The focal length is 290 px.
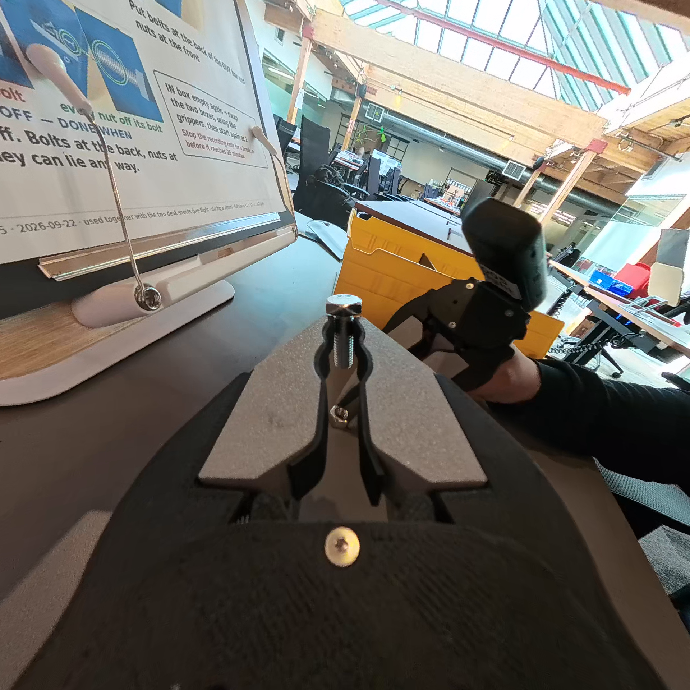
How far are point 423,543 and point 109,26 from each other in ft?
0.77

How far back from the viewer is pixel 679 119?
4.33 m

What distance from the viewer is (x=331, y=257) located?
578mm

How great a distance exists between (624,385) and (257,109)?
47.8 centimetres

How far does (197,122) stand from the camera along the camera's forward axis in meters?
0.19

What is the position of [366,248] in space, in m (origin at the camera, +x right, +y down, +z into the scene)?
(0.038, -0.168, 0.507)

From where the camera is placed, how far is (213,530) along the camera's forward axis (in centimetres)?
5.6

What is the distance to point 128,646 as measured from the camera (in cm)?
4.0

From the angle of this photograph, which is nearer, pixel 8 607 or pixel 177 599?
pixel 177 599

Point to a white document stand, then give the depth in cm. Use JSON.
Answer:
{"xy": [157, 295], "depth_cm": 12.8}

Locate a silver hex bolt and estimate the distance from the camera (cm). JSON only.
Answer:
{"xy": [345, 335], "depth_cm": 14.1}

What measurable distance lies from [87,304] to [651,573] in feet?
1.31

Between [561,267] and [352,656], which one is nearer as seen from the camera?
[352,656]

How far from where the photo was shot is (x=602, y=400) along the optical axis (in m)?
0.30

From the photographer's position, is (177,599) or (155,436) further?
(155,436)

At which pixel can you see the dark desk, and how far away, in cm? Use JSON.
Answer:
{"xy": [239, 358], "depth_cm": 25.2}

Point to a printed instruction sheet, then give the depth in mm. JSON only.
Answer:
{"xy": [123, 150], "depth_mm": 138}

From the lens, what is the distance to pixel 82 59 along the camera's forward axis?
0.12m

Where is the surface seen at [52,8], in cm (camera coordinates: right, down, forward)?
(-11.4, -13.1, 11.3)

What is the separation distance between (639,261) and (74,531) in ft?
15.27

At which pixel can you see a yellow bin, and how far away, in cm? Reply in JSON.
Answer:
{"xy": [392, 269], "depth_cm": 32.6}

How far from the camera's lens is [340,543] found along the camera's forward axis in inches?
2.07
